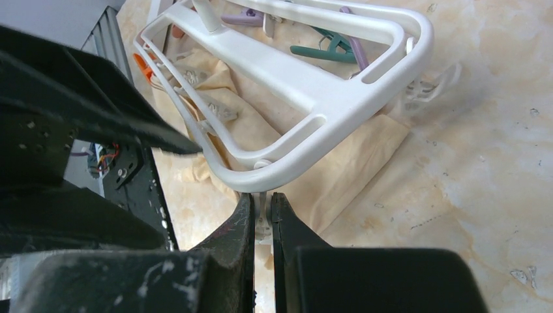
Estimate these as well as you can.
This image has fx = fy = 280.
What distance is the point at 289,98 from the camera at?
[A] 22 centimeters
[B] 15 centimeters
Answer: B
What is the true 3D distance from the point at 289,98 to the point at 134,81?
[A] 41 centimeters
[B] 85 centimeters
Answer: A
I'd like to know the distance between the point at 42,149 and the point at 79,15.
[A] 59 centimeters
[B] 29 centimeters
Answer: A
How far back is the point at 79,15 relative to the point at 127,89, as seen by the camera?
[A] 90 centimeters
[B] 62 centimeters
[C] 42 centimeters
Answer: C
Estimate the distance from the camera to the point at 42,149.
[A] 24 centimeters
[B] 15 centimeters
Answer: B
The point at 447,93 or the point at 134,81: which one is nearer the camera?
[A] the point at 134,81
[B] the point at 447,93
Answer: B
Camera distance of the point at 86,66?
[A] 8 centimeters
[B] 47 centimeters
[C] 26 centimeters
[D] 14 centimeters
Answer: D
